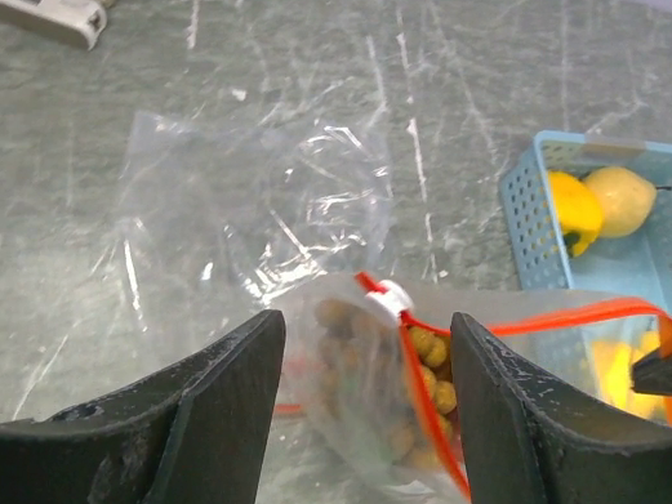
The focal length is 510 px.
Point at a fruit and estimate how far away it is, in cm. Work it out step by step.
Position in the image: (627, 195)
Opposite edges: (613, 167), (634, 231)
Apparent size = √((634 - 613)² + (231 - 167)²) = 67 px
Physical size ≈ 6.9 cm
Depth = focal length × physical size / apparent size = 510 × 6.9 / 67 = 52.5 cm
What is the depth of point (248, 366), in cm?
11.2
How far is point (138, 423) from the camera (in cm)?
6.8
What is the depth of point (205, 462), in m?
0.09
